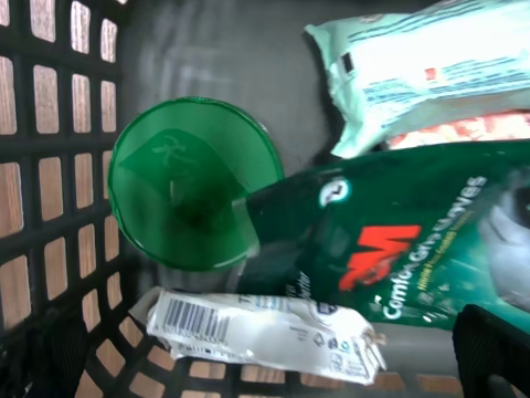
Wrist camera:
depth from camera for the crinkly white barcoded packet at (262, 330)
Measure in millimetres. Seen from the camera, the crinkly white barcoded packet at (262, 330) lies at a depth of 166 mm.
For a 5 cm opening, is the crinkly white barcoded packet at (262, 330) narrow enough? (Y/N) Y
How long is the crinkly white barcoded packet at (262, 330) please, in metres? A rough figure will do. The estimate for the length of the crinkly white barcoded packet at (262, 330) is 0.11 m.
